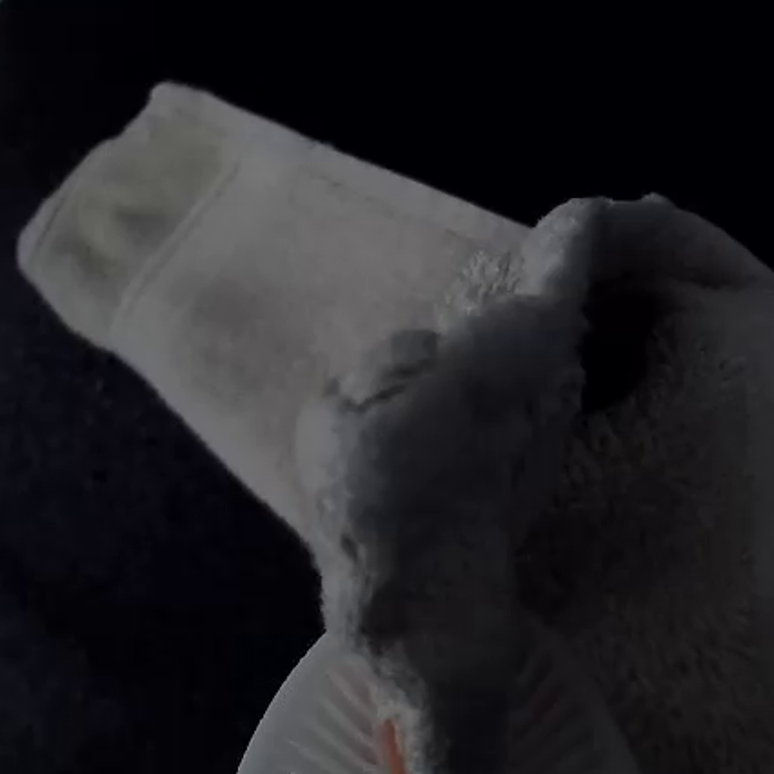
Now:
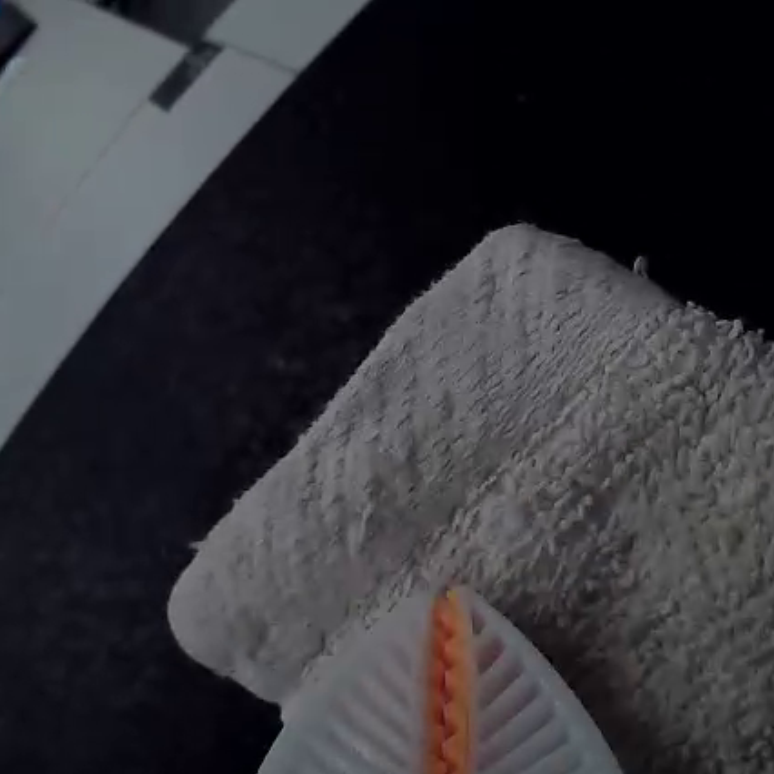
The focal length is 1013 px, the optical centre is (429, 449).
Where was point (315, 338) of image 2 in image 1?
[12, 165]
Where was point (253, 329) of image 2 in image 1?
out of view
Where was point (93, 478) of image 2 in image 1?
out of view
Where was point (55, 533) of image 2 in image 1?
out of view
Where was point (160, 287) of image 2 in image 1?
out of view
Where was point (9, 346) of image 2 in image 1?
out of view
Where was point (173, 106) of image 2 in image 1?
out of view
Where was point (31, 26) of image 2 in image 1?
out of view
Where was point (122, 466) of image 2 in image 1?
out of view
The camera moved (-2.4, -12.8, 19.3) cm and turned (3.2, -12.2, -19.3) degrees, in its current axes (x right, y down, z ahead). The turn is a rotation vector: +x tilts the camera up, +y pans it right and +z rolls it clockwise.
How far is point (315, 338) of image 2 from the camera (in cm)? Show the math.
Same point in image 1: (12, 165)
Lens distortion: too large to triangulate
Estimated depth: about 28.1 cm
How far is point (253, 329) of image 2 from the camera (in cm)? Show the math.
Same point in image 1: out of view, so can't triangulate
Estimated depth: about 30.3 cm
